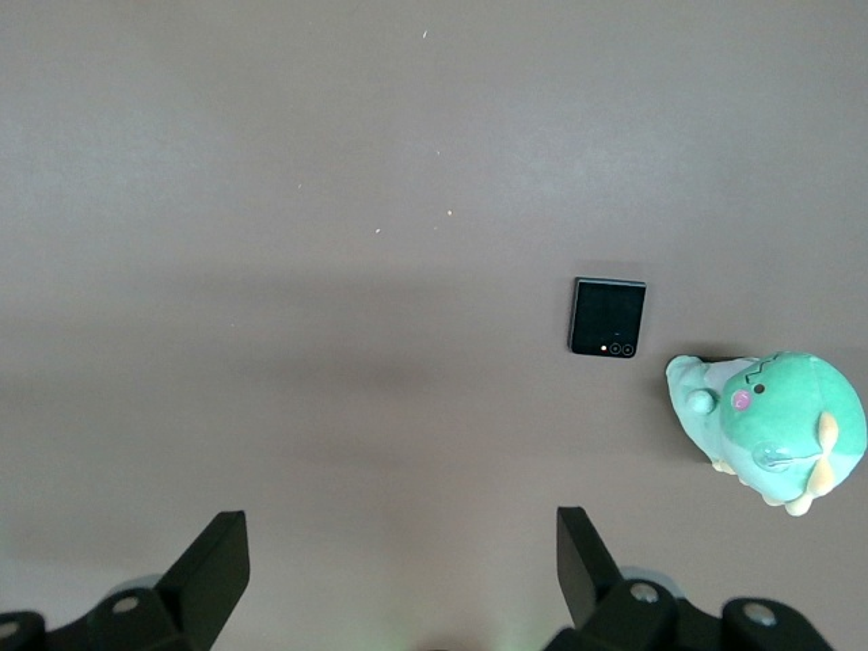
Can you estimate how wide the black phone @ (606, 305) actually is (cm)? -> 7.1 cm
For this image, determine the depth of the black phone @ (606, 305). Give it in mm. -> 564 mm
